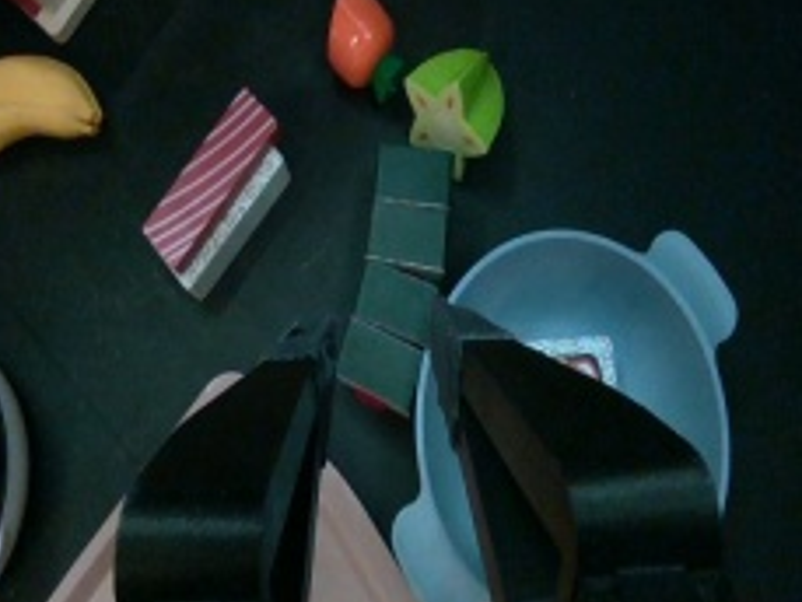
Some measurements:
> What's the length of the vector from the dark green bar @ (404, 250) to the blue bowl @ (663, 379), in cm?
12.1 cm
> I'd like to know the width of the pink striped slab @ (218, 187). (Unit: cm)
2.7 cm
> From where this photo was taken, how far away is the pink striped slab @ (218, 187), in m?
0.282 m
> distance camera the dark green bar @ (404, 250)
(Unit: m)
0.257 m
